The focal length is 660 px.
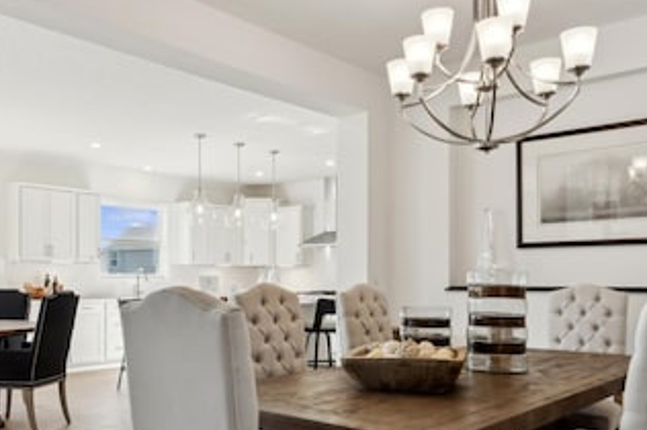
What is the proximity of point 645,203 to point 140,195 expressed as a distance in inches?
237

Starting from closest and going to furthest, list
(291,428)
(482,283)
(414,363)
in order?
(291,428) < (414,363) < (482,283)

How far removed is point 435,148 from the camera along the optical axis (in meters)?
4.68

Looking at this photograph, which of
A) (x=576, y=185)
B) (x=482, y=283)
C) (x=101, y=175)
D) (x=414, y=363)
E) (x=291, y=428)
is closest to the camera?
(x=291, y=428)

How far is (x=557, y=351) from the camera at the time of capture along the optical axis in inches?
130

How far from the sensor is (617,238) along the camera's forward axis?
13.2 ft

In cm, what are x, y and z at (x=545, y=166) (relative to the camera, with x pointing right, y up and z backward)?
(136, 28, -432)

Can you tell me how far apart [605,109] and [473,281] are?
7.06 ft

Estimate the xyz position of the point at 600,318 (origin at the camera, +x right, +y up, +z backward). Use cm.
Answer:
(140, -54, -349)

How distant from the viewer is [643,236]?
393 cm

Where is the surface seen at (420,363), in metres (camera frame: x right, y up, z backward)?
(0.28, -0.44, -1.96)

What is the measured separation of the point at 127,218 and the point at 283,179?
2.14 metres

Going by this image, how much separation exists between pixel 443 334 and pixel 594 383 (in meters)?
0.51

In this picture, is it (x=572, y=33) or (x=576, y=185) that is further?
(x=576, y=185)

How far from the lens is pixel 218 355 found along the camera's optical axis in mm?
1349

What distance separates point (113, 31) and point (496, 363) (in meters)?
2.22

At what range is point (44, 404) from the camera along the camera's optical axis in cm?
531

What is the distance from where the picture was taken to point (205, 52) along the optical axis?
3533 millimetres

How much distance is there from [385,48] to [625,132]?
146cm

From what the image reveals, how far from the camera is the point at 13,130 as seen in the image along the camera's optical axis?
6.00 m

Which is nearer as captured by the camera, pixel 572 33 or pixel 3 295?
pixel 572 33

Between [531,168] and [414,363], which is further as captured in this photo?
[531,168]

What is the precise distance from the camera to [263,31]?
389 centimetres
